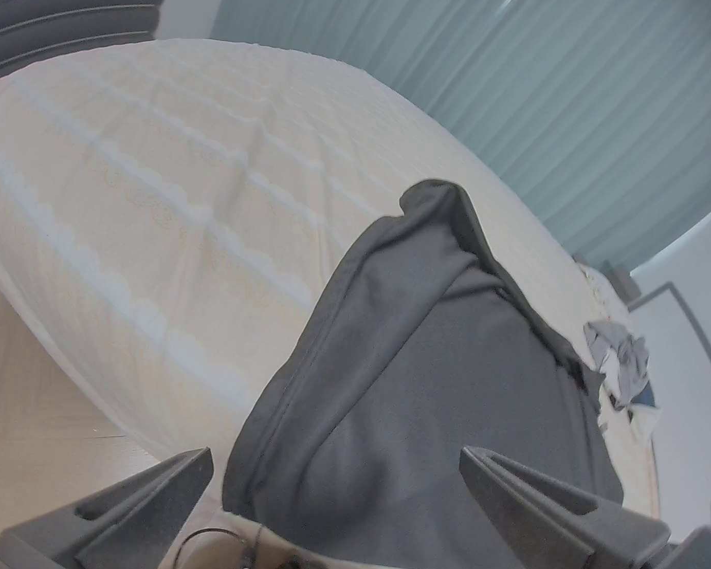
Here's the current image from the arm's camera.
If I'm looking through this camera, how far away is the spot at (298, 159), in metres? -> That's 0.271 m.
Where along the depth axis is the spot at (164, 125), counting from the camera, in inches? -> 7.9 in.
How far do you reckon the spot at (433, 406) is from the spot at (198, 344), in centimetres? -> They're about 15.6 cm apart.
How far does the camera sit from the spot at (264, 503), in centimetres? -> Close to 10.2 cm.
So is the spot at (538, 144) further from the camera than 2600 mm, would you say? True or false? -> False
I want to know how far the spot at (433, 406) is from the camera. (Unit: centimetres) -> Estimated at 17.1 cm.
